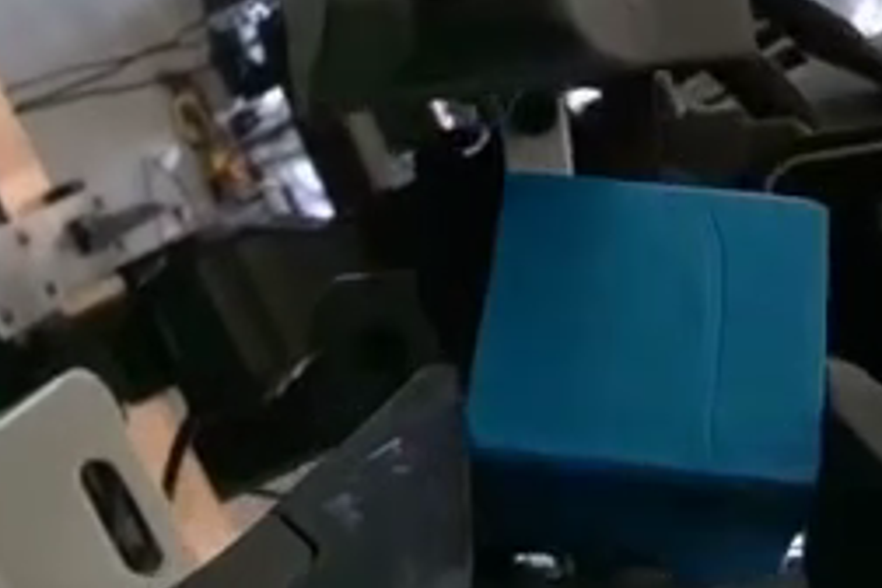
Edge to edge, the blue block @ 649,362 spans 3.0cm.
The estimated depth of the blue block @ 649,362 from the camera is 9.8cm.
